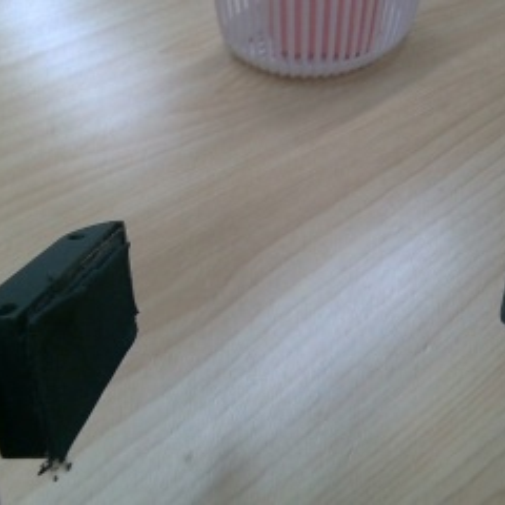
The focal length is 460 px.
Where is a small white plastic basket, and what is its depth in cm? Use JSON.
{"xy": [297, 36], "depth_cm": 24.2}
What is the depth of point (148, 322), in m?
0.184
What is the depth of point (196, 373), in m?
0.172
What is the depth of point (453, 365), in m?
0.175
